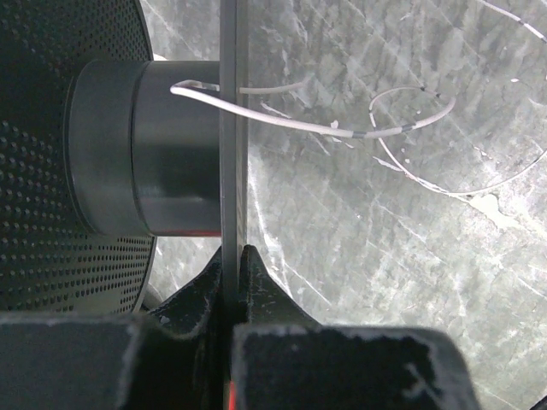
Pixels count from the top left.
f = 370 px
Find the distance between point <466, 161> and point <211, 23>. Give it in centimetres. Between point <466, 161> and point <211, 23>, the distance is 22.0 centimetres.
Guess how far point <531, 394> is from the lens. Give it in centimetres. Seen from the camera, point <531, 394> lies at a depth of 31.8 centimetres.
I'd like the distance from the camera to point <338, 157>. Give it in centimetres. Relative to the camera, point <338, 157> sits at a depth of 29.8 centimetres.
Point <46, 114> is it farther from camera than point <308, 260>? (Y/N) N.
